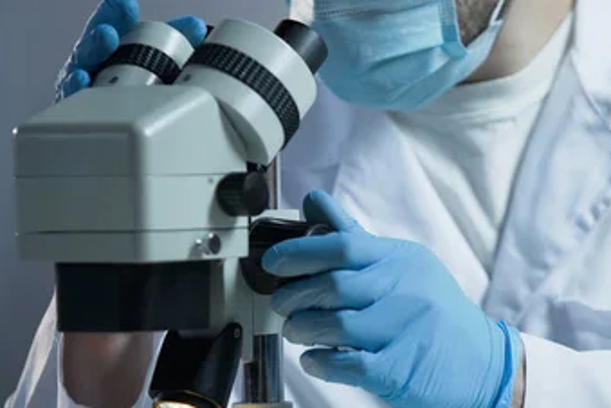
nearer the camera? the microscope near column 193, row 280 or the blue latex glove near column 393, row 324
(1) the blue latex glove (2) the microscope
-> (2) the microscope
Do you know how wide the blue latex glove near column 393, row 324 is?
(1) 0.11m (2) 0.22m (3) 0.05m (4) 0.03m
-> (1) 0.11m
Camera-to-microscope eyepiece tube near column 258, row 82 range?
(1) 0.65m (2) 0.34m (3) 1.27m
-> (3) 1.27m
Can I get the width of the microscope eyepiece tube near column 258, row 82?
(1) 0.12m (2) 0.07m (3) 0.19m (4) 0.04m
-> (2) 0.07m
